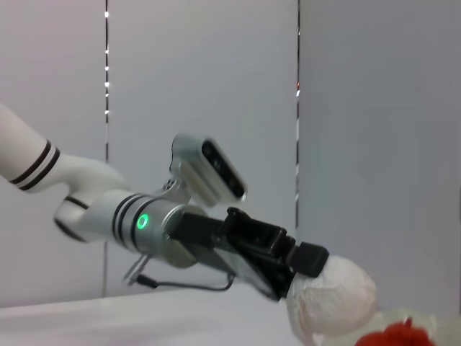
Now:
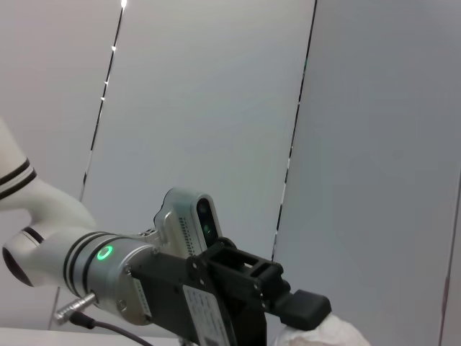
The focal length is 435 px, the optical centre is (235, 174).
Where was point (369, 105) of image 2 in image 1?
[366, 34]
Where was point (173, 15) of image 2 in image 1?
out of view
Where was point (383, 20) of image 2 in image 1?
out of view
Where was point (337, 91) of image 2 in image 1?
[333, 25]
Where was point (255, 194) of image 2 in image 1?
[269, 143]
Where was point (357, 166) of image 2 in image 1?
[363, 98]
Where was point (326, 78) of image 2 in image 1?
[320, 13]
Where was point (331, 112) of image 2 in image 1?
[331, 48]
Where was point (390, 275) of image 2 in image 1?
[407, 198]
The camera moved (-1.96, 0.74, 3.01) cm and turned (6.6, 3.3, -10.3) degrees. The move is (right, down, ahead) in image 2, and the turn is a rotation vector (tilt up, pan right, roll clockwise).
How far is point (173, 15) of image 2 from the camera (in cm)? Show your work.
In image 1: out of view, so can't triangulate
Depth ≈ 82.6 cm
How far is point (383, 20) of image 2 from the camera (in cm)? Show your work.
In image 1: out of view, so can't triangulate
Depth ≈ 77.4 cm
